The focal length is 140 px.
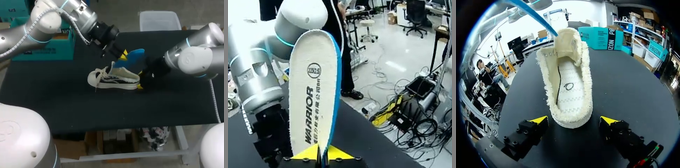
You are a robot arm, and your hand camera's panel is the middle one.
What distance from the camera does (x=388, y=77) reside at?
178.4 cm

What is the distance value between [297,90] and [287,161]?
6.8 cm

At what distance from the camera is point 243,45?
234 mm

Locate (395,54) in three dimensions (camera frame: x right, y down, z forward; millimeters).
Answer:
(978, -524, 2254)

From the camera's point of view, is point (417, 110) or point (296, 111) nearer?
point (296, 111)

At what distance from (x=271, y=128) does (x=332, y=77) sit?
20.5cm

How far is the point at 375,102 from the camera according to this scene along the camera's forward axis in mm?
1469

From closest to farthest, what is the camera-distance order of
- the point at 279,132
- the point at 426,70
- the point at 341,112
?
the point at 279,132, the point at 341,112, the point at 426,70

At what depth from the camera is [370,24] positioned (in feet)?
8.703

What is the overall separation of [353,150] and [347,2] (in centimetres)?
166.5

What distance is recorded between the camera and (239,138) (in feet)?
1.299

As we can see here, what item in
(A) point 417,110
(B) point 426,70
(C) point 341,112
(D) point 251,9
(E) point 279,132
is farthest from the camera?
(D) point 251,9

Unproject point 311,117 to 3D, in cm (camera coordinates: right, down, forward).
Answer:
(-2.4, 2.8, 11.3)

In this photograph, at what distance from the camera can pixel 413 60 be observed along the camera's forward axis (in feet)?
6.755

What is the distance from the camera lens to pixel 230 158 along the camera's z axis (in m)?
0.324

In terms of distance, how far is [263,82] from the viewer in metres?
0.237

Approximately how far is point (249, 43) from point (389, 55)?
230.9cm

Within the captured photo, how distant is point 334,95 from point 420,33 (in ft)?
12.433

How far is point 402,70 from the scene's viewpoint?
1861mm

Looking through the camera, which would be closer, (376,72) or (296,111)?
(296,111)

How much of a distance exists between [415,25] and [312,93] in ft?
12.541

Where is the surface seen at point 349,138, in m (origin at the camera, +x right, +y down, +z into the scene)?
(0.029, 0.149, 0.357)

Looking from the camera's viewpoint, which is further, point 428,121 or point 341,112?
point 428,121
